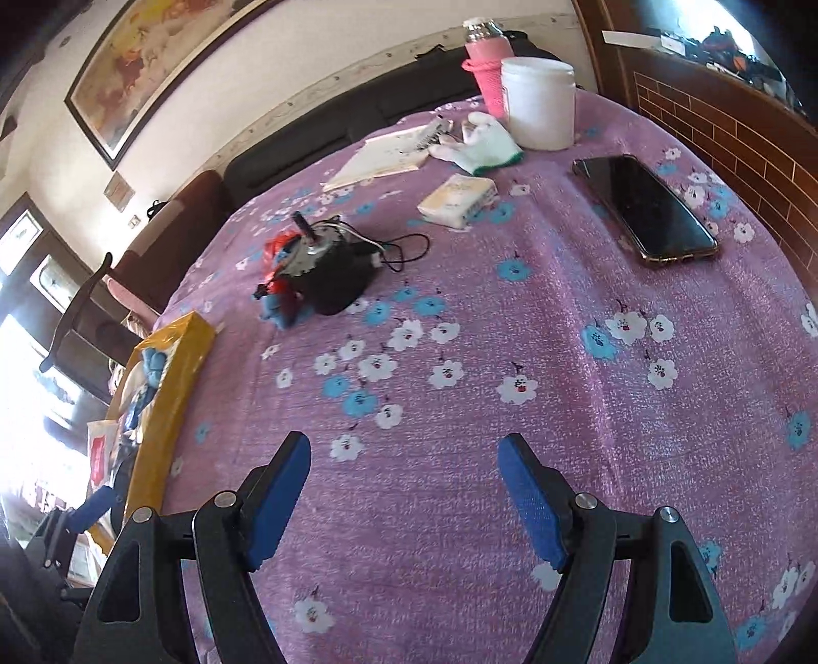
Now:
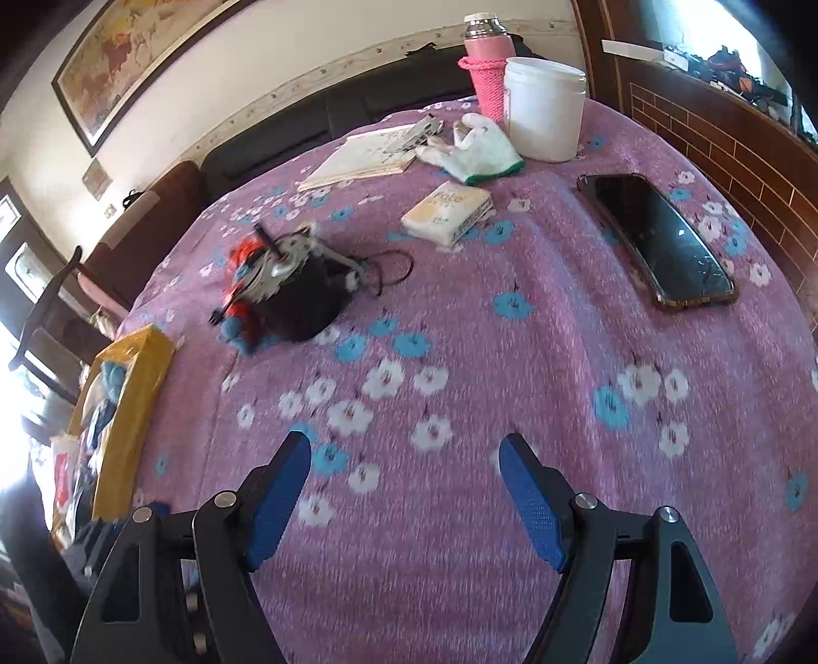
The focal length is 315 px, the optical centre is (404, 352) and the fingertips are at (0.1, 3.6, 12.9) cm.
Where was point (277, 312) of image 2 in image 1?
[313, 288]
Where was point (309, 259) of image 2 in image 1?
[340, 241]
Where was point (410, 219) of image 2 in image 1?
[425, 207]
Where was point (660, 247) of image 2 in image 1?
[646, 215]
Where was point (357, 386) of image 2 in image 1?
[383, 343]
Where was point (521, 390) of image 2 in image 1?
[521, 336]
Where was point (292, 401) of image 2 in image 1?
[327, 361]
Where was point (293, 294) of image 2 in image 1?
[326, 272]
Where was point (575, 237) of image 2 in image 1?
[568, 212]
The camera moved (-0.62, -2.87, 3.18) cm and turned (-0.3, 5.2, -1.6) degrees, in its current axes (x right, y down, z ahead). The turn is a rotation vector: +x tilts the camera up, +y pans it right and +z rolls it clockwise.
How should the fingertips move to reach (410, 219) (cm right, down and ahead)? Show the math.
In image 1: (425, 207)
Lens distortion: too large to triangulate
Depth by eye ≈ 23.7 cm
Right of the camera ≈ 0.5 cm
Down from the camera ≈ -10.7 cm
From the fingertips = (right, down, depth) − fingertips = (0.5, -10.7, 23.7) − (0.1, 3.6, 12.9) = (0.4, -14.3, 10.8) cm
Is that point where the fingertips would close? no
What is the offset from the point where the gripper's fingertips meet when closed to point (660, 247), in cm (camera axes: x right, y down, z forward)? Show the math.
In image 1: (646, 215)
Lens distortion: significant, but it mostly cancels in the depth
Without the rotation = (646, 215) rotated by (0.3, -5.2, 1.6) degrees = (607, 228)
Parallax in x = 607 − 660 = -53 px
Pixels from centre = 607 − 404 = 203 px
Depth = (focal length × move right − pixels from centre × move ahead) ÷ parallax = (315 × (-0.62) − 203 × 3.18) ÷ (-53) = (-195.3 − 645.54) ÷ (-53) = -840.84 ÷ (-53) = 15.9 cm
Right of the camera ≈ 18.3 cm
Down from the camera ≈ -7.5 cm
From the fingertips = (right, down, depth) − fingertips = (18.3, -7.5, 15.9) − (0.1, 3.6, 12.9) = (18.2, -11.1, 3.0) cm
Is that point where the fingertips would close? no
